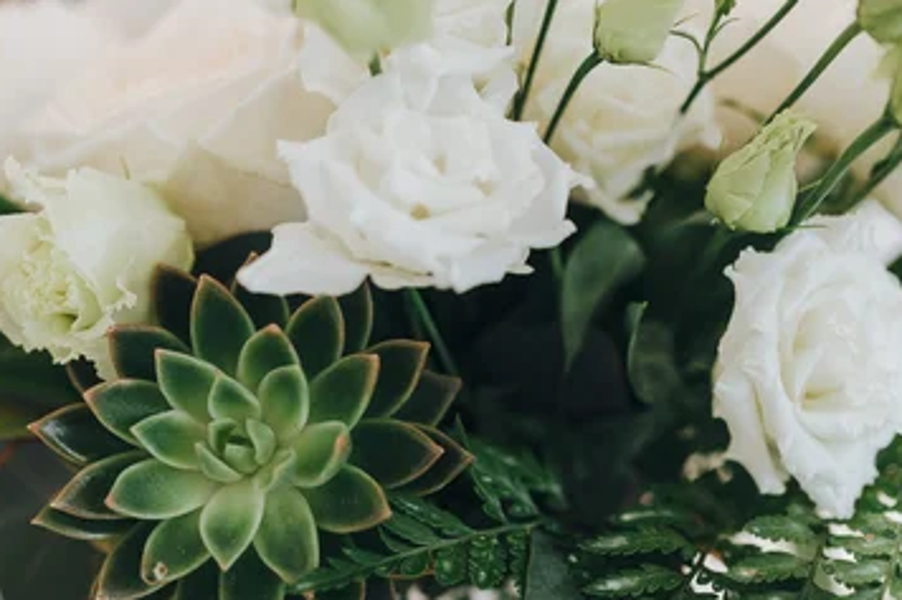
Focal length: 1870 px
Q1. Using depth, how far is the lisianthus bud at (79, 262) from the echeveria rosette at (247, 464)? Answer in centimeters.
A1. Approximately 6.0 centimeters.

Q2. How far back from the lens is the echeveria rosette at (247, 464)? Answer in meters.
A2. Close to 0.431 meters.

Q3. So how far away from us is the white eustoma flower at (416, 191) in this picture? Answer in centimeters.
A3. 40.3 centimeters.

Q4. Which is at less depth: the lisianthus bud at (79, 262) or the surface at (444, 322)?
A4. The nearer one is the lisianthus bud at (79, 262).

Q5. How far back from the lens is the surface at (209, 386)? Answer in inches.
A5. It's roughly 16.8 inches from the lens.

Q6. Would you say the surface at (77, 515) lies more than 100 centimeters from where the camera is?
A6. No

